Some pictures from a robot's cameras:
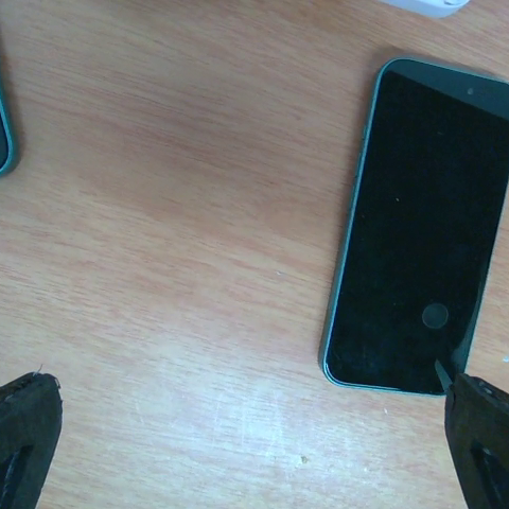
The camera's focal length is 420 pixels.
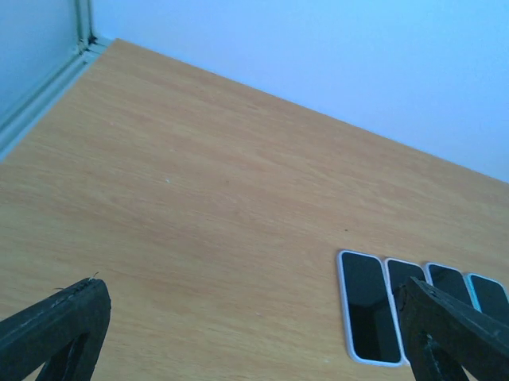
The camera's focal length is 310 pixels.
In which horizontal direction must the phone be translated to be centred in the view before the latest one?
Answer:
left
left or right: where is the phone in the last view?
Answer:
right
